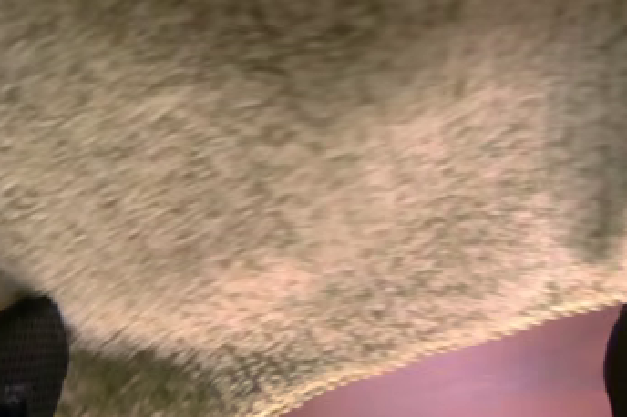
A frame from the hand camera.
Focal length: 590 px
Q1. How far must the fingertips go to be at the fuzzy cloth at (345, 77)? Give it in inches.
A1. Roughly 1.8 in.

